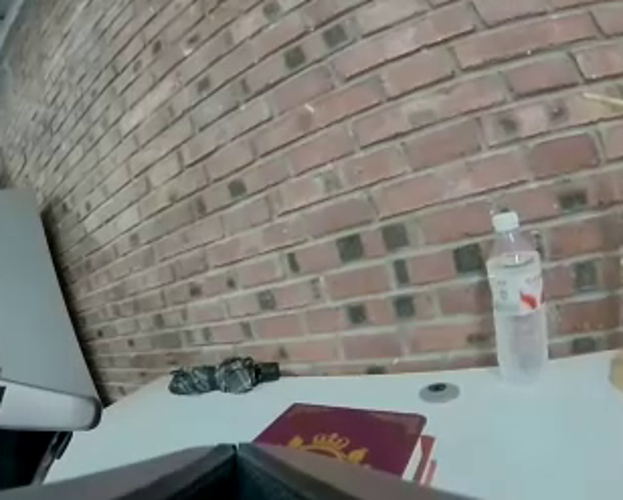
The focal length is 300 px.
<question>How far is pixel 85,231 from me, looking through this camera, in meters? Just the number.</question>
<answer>0.831</answer>
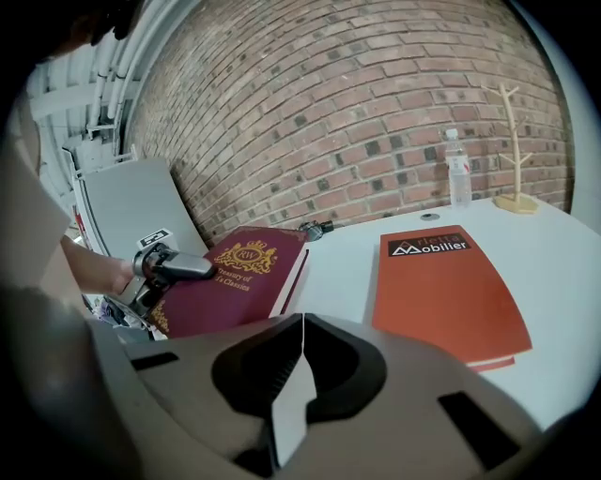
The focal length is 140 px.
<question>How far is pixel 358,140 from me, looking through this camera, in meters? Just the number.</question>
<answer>0.370</answer>
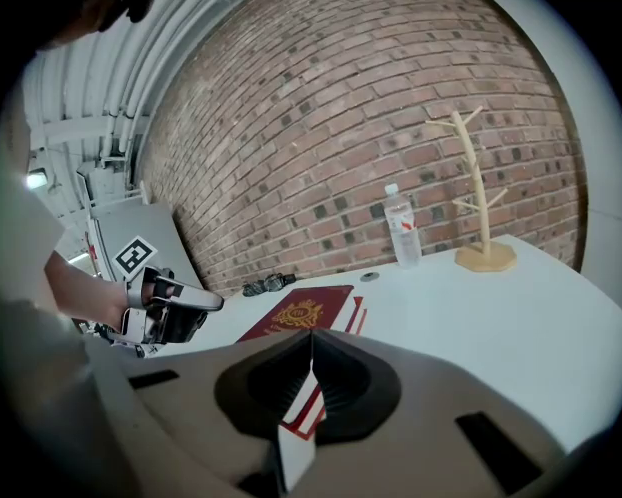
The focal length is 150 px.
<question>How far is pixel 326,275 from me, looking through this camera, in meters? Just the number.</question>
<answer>0.573</answer>
